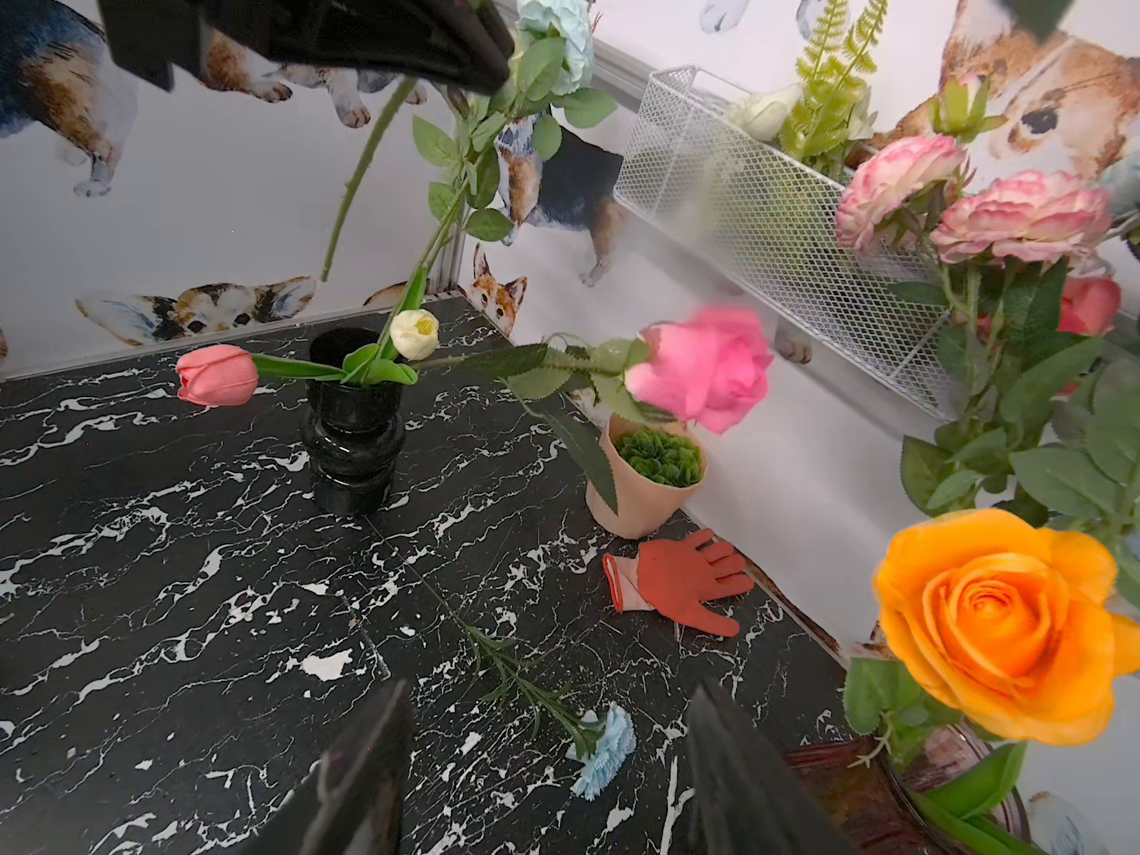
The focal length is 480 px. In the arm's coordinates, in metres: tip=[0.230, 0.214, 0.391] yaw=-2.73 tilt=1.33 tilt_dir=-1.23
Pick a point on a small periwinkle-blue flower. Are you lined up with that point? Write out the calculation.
Small periwinkle-blue flower: at (603, 748)
Going straight down, the gripper lands: below the picture
Error right in the picture ≈ 0.138 m
Error up in the picture ≈ 0.107 m
Picture right, in the arm's axes = (cos(yaw), sin(yaw)) = (cos(-2.73), sin(-2.73)) = (-0.916, -0.400)
Picture up, in the arm's axes = (-sin(yaw), cos(yaw)) = (0.400, -0.916)
Move = error right · picture right + error up · picture up = 0.138 · (-0.916, -0.400) + 0.107 · (0.400, -0.916) = (-0.084, -0.153) m
Target = tip + move = (0.230, 0.214) + (-0.084, -0.153) = (0.146, 0.061) m
Distance to move = √((-0.084)² + (-0.153)²) = 0.175 m
Lined up (within 0.02 m)? 0.175 ≥ 0.02, so no
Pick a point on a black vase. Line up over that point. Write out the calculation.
Black vase: at (355, 437)
Going straight down, the gripper lands: below the picture
Error right in the picture ≈ -0.131 m
Error up in the picture ≈ 0.313 m
Picture right, in the arm's axes = (cos(yaw), sin(yaw)) = (cos(-2.73), sin(-2.73)) = (-0.916, -0.400)
Picture up, in the arm's axes = (-sin(yaw), cos(yaw)) = (0.400, -0.916)
Move = error right · picture right + error up · picture up = -0.131 · (-0.916, -0.400) + 0.313 · (0.400, -0.916) = (0.245, -0.234) m
Target = tip + move = (0.230, 0.214) + (0.245, -0.234) = (0.475, -0.020) m
Distance to move = √(0.245² + (-0.234)²) = 0.339 m
Lined up already (within 0.02 m)? 0.339 ≥ 0.02, so no
